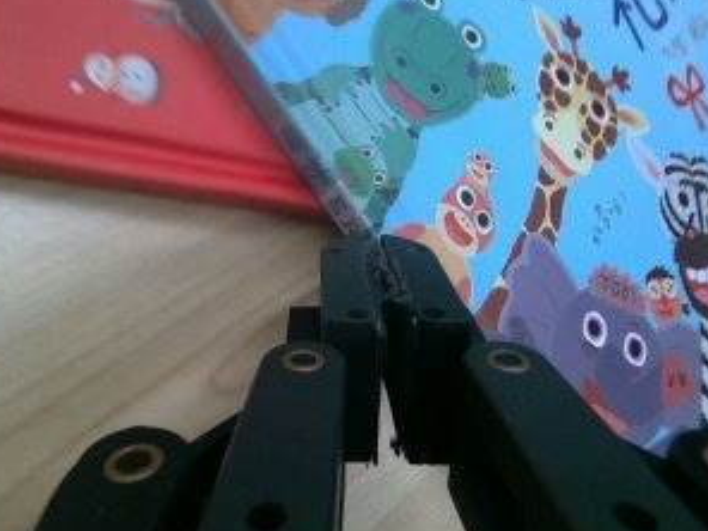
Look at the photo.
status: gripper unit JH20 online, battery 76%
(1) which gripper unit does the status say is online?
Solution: JH20
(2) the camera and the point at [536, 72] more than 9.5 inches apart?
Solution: no
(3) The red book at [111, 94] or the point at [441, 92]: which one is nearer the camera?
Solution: the red book at [111, 94]
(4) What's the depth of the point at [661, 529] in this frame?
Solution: 1.9 inches
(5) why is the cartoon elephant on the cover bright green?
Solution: It isn't green, it's purple
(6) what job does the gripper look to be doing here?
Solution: Gripping or picking up a picture book
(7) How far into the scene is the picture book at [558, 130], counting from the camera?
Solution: 6.1 inches
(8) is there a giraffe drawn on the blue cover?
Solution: Yes, there is
